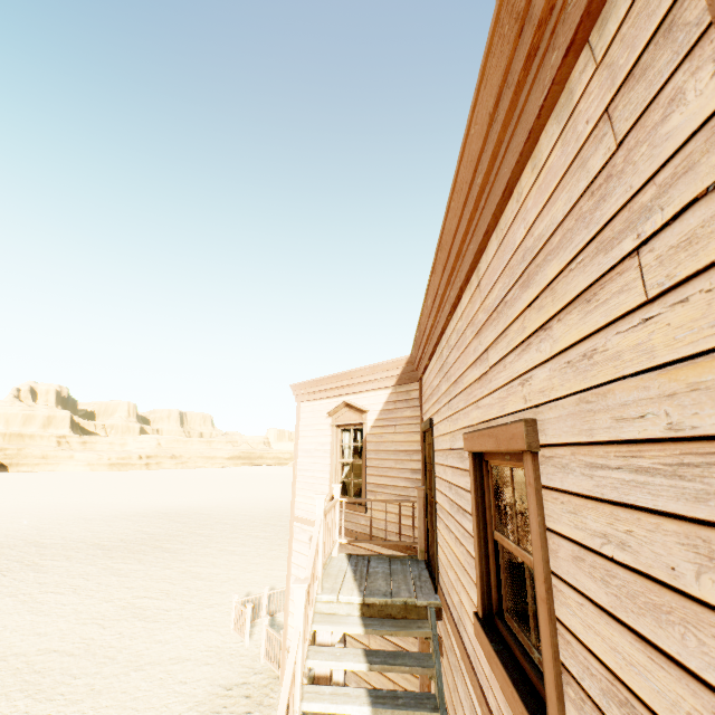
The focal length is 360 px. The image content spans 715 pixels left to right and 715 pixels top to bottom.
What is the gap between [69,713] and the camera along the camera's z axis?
7.35 m

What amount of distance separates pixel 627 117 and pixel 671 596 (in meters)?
1.21

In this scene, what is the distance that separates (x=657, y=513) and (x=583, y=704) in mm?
850

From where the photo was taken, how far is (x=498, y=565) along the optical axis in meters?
2.42

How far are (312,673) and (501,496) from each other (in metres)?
3.54

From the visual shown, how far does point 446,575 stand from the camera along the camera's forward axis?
3.96m

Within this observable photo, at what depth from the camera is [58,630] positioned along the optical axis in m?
10.6

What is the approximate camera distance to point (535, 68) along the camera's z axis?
139 cm

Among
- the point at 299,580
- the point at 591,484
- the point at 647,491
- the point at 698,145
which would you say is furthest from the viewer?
the point at 299,580

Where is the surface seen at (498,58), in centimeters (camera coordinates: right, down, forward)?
(62, -132, 158)

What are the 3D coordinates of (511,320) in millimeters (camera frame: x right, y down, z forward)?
(809, -197, 1882)

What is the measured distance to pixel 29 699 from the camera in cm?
771

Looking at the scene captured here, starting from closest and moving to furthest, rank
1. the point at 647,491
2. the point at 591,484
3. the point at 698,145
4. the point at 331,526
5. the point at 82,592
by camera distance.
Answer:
the point at 698,145 → the point at 647,491 → the point at 591,484 → the point at 331,526 → the point at 82,592

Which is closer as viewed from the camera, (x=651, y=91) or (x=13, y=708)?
(x=651, y=91)

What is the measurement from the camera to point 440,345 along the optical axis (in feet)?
14.1

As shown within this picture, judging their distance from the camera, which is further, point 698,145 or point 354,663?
point 354,663

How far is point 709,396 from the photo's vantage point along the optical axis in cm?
73

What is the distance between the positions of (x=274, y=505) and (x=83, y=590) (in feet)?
74.3

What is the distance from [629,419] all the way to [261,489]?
5332 centimetres

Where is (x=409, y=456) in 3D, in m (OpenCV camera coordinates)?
(0.97, 1.84, 6.66)

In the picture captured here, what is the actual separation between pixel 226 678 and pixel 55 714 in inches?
130

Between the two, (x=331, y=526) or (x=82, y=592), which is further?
(x=82, y=592)

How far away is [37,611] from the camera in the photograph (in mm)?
11836
